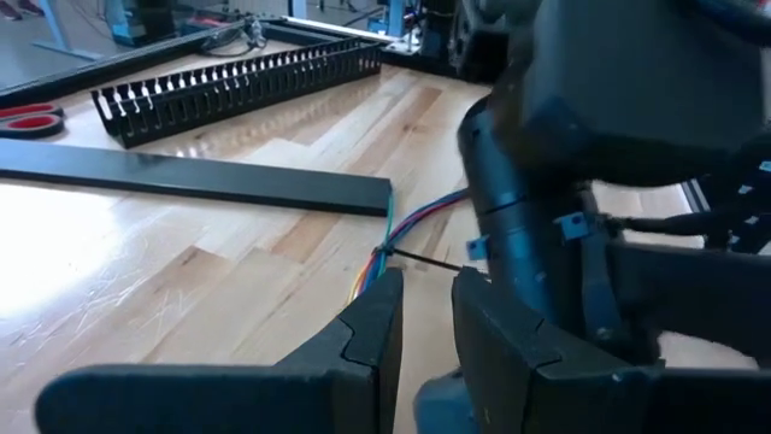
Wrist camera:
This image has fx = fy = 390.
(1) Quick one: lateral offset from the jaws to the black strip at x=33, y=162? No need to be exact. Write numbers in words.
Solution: left by thirty-three centimetres
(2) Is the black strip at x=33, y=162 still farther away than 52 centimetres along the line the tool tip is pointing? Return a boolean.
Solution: false
